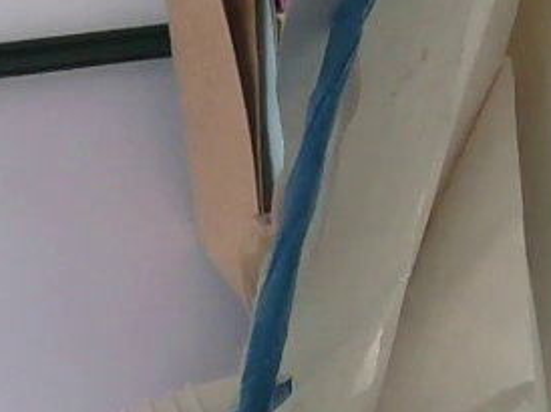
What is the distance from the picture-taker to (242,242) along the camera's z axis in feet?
2.158

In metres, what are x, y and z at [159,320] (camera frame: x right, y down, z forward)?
(-0.123, 0.122, 0.831)

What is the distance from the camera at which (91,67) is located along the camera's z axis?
901 millimetres

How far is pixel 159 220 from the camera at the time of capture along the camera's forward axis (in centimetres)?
86.6

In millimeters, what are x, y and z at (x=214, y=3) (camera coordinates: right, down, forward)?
(-44, -143, 562)

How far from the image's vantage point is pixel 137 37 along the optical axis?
905 mm

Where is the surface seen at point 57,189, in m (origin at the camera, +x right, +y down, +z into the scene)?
(-0.237, -0.017, 0.848)

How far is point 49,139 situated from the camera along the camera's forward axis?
863 millimetres

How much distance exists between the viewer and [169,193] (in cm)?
87.9

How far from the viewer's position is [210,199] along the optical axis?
29.73 inches

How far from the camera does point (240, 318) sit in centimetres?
85.3

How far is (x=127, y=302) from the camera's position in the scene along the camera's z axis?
0.828 meters
